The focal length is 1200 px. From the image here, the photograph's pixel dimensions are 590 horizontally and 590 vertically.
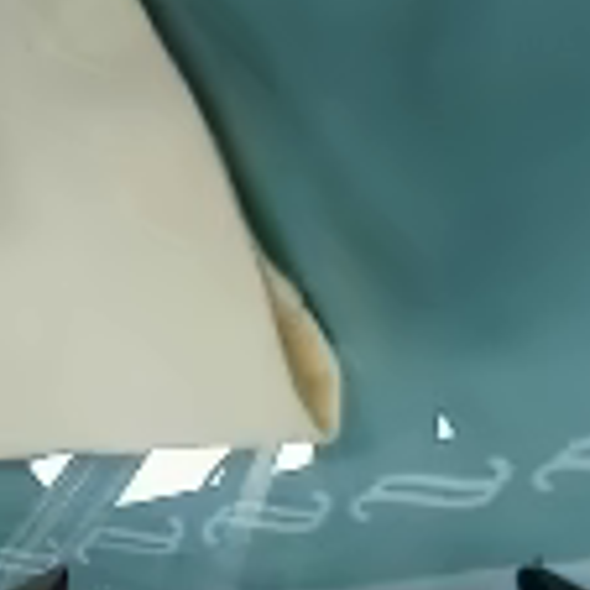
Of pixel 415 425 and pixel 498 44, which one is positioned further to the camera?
pixel 415 425

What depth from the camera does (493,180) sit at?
17.6cm

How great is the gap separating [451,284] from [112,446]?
0.286 ft

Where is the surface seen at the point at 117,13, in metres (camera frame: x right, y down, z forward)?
(-0.026, -0.042, 0.181)

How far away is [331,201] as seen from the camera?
0.617ft

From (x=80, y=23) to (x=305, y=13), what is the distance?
0.121ft

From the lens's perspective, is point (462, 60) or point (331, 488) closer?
point (462, 60)

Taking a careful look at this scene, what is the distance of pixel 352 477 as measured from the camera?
224mm

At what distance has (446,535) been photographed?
0.735 feet

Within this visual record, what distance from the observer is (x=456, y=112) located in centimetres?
17.1

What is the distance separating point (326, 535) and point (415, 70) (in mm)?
104

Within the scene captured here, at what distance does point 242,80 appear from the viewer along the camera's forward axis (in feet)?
0.593

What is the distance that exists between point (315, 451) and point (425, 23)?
8.9 cm

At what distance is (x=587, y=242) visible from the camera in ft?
0.579

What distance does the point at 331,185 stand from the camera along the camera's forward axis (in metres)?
0.186

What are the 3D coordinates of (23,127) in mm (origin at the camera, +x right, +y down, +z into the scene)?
(-45, -28, 201)

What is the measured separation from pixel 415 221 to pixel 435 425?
0.138 ft

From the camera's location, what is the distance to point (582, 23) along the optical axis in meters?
0.157

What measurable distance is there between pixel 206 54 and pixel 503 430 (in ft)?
0.263

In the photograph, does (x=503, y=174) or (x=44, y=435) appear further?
(x=44, y=435)

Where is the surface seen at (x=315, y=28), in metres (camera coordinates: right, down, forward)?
(0.003, -0.037, 0.171)
